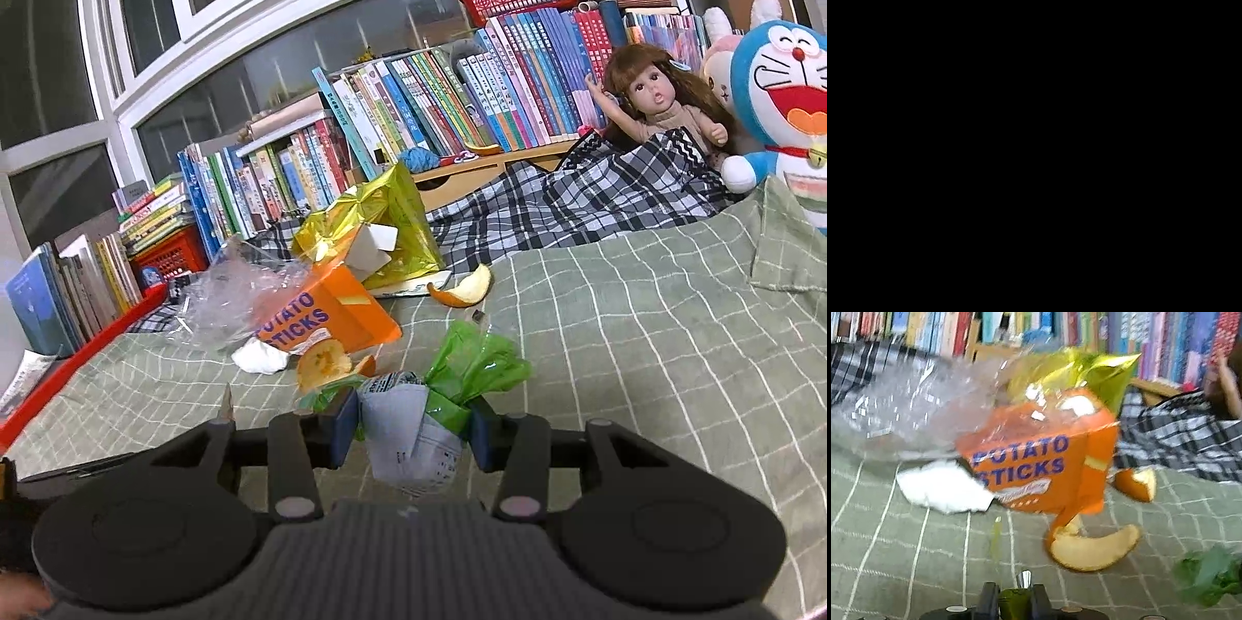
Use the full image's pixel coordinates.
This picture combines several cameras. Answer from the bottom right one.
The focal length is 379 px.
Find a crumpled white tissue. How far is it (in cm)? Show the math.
Position in the image: (944, 486)
Edges: (900, 488), (985, 484)
Span in the image = √((985 − 900)² + (488 − 484)²) = 85 px
Actual span ≈ 6.0 cm
Distance from the camera = focal length × actual span / span in the image = 379 × 6.0 / 85 = 26.8 cm
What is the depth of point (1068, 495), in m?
0.29
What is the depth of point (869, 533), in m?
0.23
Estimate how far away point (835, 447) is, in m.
0.29
